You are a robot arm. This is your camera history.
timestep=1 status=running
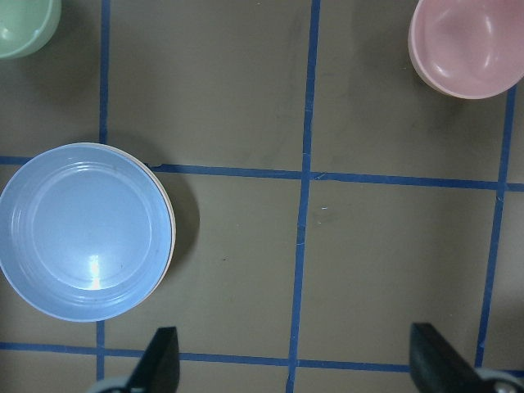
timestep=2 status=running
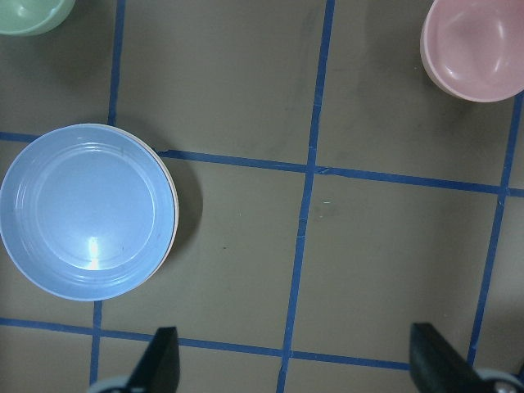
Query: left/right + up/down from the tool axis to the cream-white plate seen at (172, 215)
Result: Just 12.0 cm left and 1.0 cm up.
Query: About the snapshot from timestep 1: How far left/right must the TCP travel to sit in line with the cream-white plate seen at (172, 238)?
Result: It comes to 11.8 cm left.
